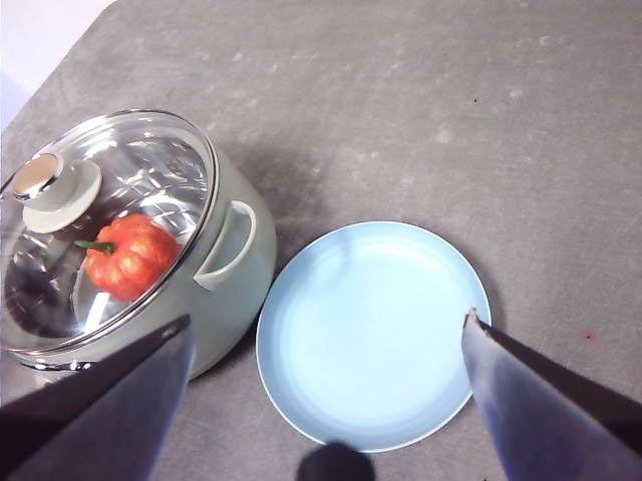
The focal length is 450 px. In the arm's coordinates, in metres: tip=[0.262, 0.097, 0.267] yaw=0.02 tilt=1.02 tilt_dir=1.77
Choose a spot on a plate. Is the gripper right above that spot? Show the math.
Plate: pixel (371, 336)
Spot straight below the gripper: (421, 471)
Offset right in the picture ≈ -0.030 m
Offset up in the picture ≈ 0.105 m
Picture right, in the arm's axes = (cos(yaw), sin(yaw)) = (cos(0.02), sin(0.02)) = (1.000, 0.020)
Picture up, in the arm's axes = (-sin(yaw), cos(yaw)) = (-0.020, 1.000)
Move = offset right × picture right + offset up × picture up = -0.030 × (1.000, 0.020) + 0.105 × (-0.020, 1.000) = (-0.032, 0.104) m
Target = tip + move = (0.262, 0.097) + (-0.032, 0.104) = (0.230, 0.201) m
Length of the move = √((-0.032)² + 0.104²) = 0.109 m
Lined up (within 0.02 m)? 0.109 ≥ 0.02, so no
